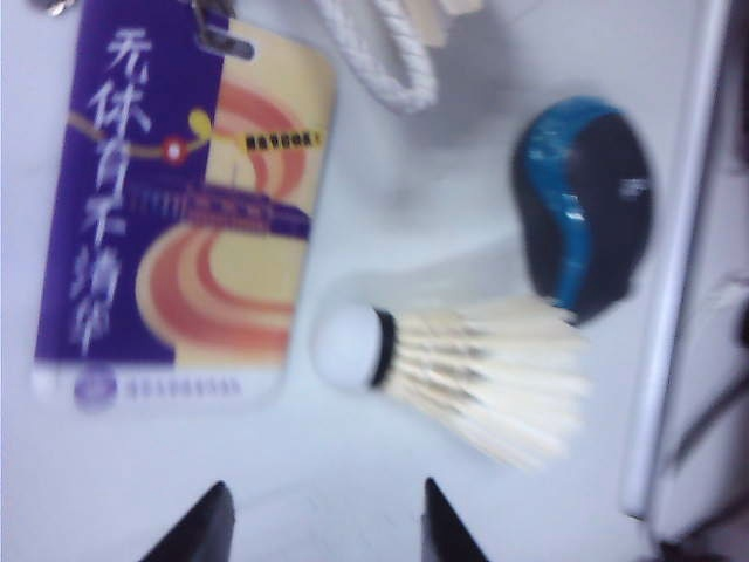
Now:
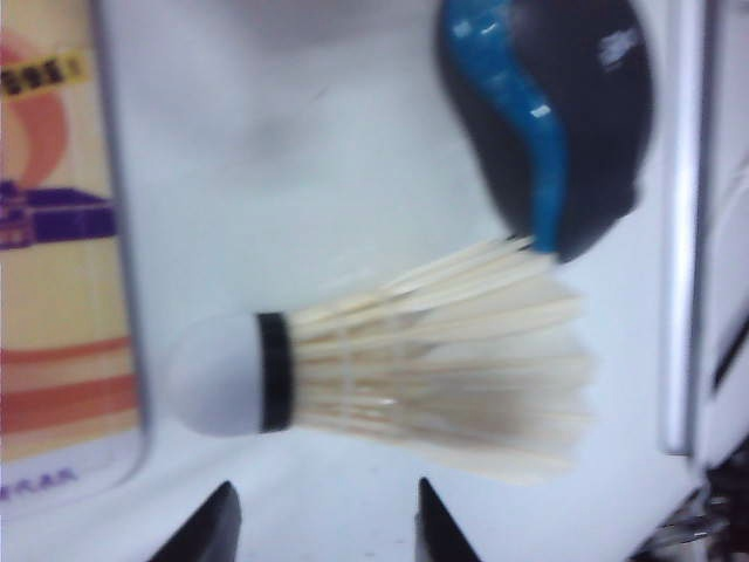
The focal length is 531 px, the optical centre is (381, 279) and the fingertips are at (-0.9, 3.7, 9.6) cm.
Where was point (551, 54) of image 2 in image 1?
[589, 183]
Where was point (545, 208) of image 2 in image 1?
[569, 283]
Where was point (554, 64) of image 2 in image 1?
[590, 189]
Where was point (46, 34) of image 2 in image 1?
[309, 117]
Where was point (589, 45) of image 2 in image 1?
[613, 181]
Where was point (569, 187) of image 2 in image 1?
[586, 272]
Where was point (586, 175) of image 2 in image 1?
[599, 266]
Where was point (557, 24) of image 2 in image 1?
[596, 164]
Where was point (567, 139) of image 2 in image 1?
[590, 240]
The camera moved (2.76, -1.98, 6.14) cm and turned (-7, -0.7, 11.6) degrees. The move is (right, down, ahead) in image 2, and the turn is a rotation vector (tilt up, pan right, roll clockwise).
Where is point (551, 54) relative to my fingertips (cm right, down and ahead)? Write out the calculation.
Match in image 1: (589, 183)
Lens distortion: small
Without the rotation = (589, 183) rotated by (7, 0.7, -11.6) degrees = (573, 71)
Shift in x = 573 - 551 = 22 px
Pixels from centre = 573 - 381 = 192 px
Depth = (focal length × move right - pixels from centre × move ahead) / shift = (531 × 2.76 - 192 × 6.14) / 22 = (1465.56 - 1178.88) / 22 = 286.68 / 22 = 13.0 cm
Right of the camera = (x - centre x) × depth / focal length = (551 - 381) × 13.0 / 531 = 4.2 cm
Down from the camera = (y - centre y) × depth / focal length = (54 - 279) × 13.0 / 531 = -5.5 cm
Offset = (right, down, depth) - fingertips = (4.2, -5.5, 13.0) - (-0.9, 3.7, 9.6) = (5.1, -9.2, 3.4) cm
Between the fingers? no
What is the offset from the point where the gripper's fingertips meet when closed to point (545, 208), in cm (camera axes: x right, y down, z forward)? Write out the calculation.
Match in image 1: (569, 283)
Lens distortion: small
Without the rotation = (569, 283) rotated by (7, 0.7, -11.6) degrees = (569, 179)
Shift in y = 179 - 208 = -29 px
Pixels from centre = 179 - 279 = -100 px
Depth = (focal length × move down - pixels from centre × move ahead) / shift = (531 × (-1.98) - (-100) × 6.14) / (-29) = (-1051.38 - (-614)) / (-29) = -437.38 / (-29) = 15.1 cm
Right of the camera = (x - centre x) × depth / focal length = (545 - 381) × 15.1 / 531 = 4.7 cm
Down from the camera = (y - centre y) × depth / focal length = (208 - 279) × 15.1 / 531 = -2.0 cm
Offset = (right, down, depth) - fingertips = (4.7, -2.0, 15.1) - (-0.9, 3.7, 9.6) = (5.6, -5.7, 5.5) cm
Between the fingers? no
